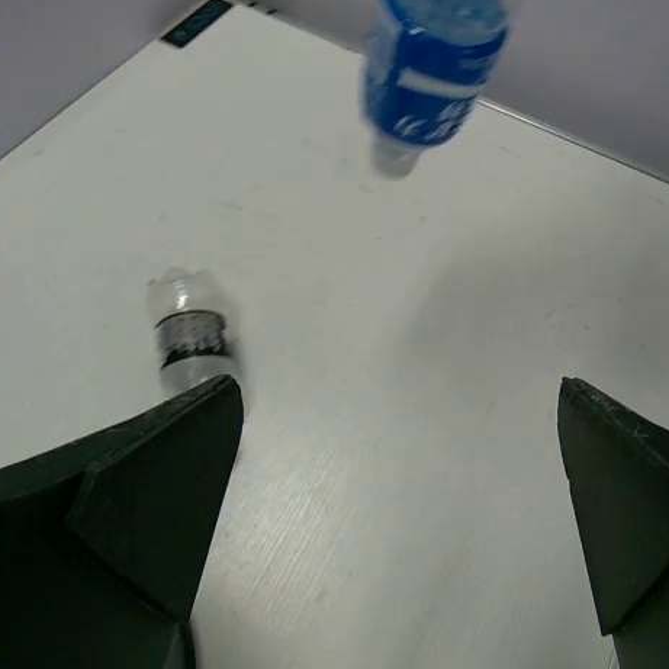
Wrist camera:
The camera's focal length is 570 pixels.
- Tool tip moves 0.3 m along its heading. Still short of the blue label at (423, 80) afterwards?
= no
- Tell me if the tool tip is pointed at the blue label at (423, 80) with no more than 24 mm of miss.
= yes
